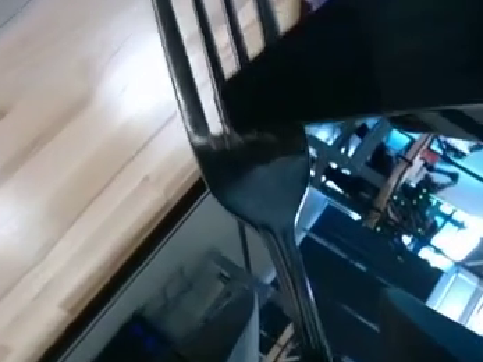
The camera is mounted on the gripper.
Prompt: What's the depth to the metal fork?
Response: 11.4 cm

Prompt: How big is the sideways gap from the hand to the metal fork, and which way?
Response: Left by 1.9 cm

Prompt: Is the metal fork higher or lower than the gripper's aim point in the wrist camera, and by what distance?
Response: Up by 3.3 cm

